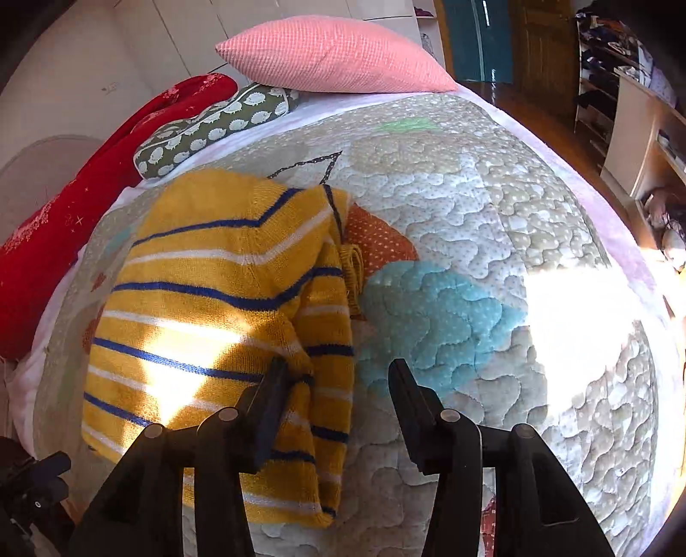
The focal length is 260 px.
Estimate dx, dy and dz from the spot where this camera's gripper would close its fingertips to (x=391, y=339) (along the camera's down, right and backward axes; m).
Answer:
(-0.012, 0.028, -0.015)

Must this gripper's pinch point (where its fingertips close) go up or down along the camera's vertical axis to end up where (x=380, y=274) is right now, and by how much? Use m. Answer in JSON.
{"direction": "up", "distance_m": 0.050}

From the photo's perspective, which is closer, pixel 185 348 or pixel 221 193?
pixel 185 348

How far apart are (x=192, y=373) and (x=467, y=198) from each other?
0.716ft

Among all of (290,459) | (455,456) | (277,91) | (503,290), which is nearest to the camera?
(455,456)

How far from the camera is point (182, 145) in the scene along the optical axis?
1.435ft

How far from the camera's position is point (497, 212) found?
0.163 m

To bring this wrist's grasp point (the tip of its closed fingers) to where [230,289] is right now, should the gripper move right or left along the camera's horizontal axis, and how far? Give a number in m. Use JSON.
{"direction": "left", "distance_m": 0.053}

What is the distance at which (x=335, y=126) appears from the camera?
0.330 metres

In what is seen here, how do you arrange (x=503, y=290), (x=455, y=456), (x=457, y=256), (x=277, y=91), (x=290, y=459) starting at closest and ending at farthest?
(x=455, y=456) → (x=290, y=459) → (x=503, y=290) → (x=457, y=256) → (x=277, y=91)

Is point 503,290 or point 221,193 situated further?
point 221,193

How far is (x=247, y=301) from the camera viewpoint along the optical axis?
118 mm

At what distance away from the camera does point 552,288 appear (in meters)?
0.125

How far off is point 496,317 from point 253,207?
0.492 feet

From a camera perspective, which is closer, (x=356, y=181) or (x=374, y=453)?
(x=374, y=453)

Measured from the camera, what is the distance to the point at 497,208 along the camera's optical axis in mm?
165

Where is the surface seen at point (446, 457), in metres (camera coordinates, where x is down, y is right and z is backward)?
(0.049, 0.033, -0.064)

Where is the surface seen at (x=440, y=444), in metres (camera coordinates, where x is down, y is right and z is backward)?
(0.046, 0.032, -0.068)

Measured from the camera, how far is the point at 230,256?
0.125m

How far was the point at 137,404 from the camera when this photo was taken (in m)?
0.111

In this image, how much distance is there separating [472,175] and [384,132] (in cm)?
13.4

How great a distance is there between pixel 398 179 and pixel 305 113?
0.344 metres

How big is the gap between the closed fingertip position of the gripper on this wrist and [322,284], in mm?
43

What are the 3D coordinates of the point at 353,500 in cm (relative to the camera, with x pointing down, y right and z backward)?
(10.3, 0.8, -10.3)

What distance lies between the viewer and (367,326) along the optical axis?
152mm

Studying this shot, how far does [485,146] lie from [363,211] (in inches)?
6.06

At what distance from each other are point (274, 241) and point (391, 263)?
7.9cm
